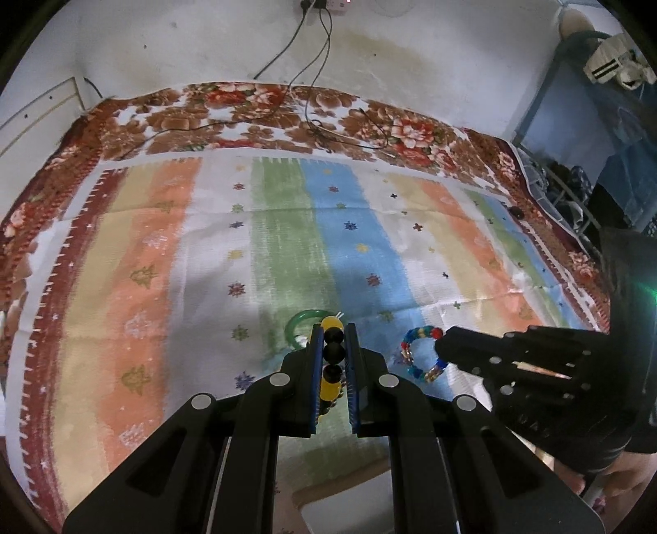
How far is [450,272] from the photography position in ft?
1.391

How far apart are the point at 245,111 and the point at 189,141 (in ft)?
0.766

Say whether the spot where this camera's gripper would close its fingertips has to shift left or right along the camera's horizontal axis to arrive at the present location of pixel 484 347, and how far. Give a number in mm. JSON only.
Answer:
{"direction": "right", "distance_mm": 97}

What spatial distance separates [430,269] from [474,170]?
0.731 meters

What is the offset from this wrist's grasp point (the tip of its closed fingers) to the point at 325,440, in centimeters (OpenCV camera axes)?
(-0.8, 14.0, 8.8)

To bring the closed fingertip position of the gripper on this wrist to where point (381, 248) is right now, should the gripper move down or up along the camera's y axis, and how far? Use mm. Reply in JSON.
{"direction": "up", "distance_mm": 73}

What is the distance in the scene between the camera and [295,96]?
71.9 cm

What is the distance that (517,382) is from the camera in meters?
0.097

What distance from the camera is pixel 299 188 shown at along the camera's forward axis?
46.9cm

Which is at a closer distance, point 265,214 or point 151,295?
point 151,295

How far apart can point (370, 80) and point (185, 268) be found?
946 mm

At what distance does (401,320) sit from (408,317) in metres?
0.014

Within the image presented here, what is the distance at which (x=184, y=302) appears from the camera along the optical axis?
0.269 metres

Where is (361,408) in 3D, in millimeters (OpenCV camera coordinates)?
(9, 42, 69)

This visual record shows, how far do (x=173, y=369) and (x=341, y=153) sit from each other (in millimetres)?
611

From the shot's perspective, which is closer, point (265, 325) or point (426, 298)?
point (265, 325)

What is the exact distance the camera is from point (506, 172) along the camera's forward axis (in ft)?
2.977

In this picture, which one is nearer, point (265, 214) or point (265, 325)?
point (265, 325)

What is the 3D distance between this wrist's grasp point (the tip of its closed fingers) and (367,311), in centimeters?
20.8

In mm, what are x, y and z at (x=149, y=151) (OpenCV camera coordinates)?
(-445, -292, 441)

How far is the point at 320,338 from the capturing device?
0.358 feet

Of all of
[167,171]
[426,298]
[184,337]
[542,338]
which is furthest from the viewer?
[167,171]

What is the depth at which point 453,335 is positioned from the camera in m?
0.158

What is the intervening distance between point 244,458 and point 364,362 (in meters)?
0.057

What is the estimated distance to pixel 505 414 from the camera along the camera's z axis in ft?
0.277

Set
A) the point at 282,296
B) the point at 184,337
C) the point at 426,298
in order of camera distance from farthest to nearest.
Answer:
the point at 426,298, the point at 282,296, the point at 184,337

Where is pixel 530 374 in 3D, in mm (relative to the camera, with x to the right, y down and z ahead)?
(105, 55, 96)
